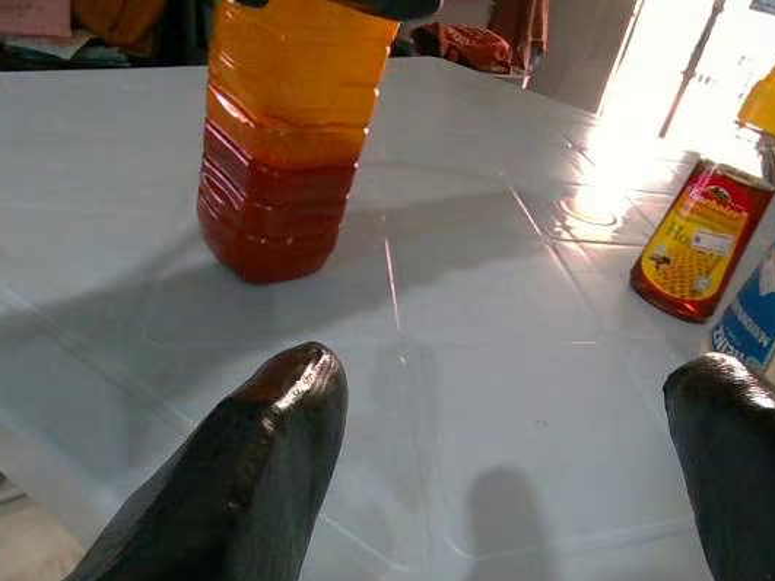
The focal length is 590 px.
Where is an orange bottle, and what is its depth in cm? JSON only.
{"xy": [295, 64], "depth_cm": 21.6}
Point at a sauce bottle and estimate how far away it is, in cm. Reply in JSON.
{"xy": [683, 269], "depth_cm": 33.5}
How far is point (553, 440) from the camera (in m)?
0.234
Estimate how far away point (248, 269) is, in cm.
26.7
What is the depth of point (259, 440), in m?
0.069
